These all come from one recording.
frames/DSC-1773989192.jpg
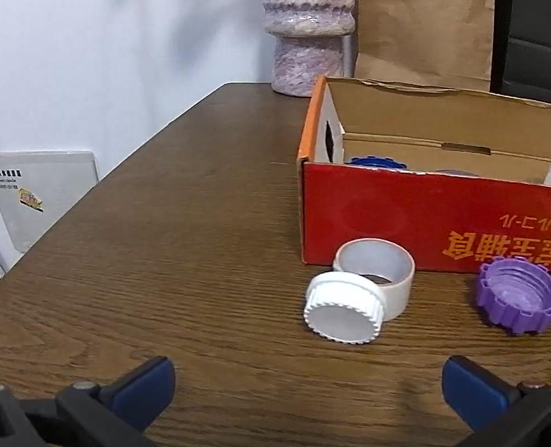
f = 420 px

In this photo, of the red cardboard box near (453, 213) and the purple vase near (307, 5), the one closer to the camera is the red cardboard box.
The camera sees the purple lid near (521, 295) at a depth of 21 cm.
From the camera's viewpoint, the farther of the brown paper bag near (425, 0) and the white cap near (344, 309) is the brown paper bag.
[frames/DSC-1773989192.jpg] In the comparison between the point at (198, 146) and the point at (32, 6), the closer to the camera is the point at (198, 146).
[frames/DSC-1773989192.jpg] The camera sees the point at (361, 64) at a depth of 62 cm.
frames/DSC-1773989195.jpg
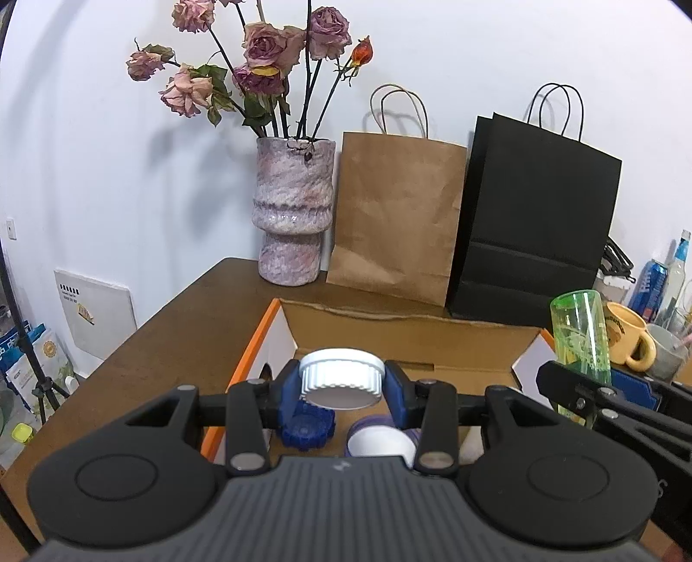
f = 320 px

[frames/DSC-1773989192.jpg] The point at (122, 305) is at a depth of 24 cm.
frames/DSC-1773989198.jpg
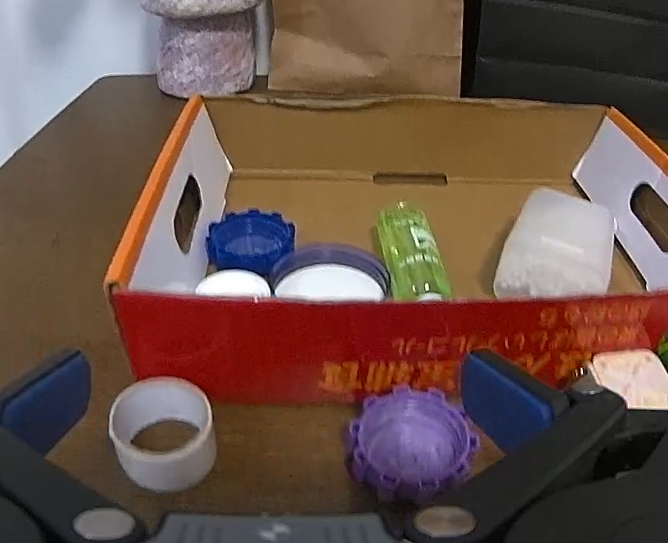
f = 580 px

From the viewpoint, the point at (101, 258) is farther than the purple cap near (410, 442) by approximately 12 cm.
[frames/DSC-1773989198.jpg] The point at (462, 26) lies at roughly 57 cm from the camera.
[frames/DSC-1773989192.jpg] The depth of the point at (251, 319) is 23 cm.
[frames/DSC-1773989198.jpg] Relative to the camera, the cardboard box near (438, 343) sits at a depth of 25 cm.
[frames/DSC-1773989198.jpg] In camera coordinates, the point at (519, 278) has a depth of 32 cm.
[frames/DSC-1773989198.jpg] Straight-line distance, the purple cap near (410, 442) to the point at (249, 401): 8 cm.
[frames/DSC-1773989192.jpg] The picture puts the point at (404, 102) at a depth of 42 cm.
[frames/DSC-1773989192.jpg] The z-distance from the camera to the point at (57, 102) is 85 cm.
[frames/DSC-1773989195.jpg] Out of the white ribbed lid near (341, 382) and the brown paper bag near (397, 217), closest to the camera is the white ribbed lid.
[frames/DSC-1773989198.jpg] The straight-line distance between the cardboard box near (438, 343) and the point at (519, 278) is 9 cm.
